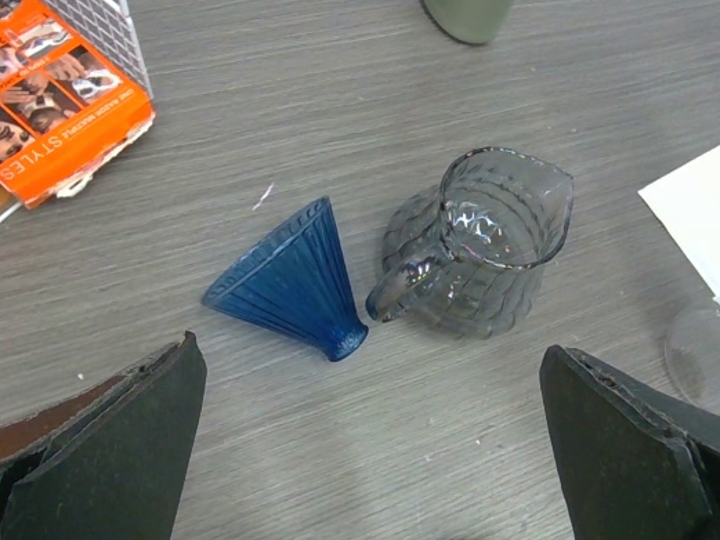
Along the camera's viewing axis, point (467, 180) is 34 centimetres out.
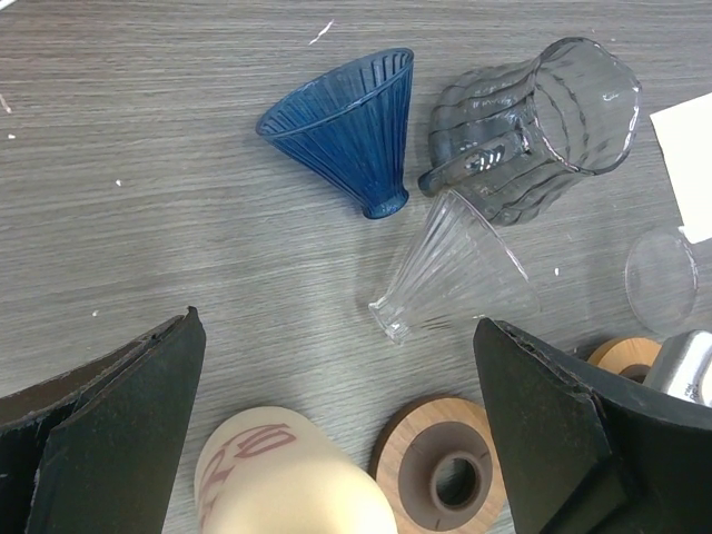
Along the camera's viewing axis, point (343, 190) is 28 centimetres out.
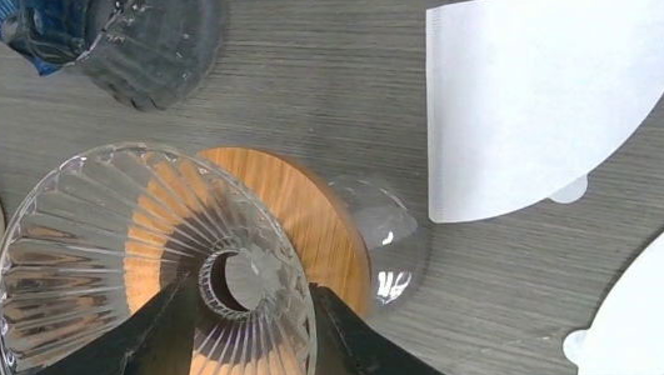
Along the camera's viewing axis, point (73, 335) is 16 centimetres out.
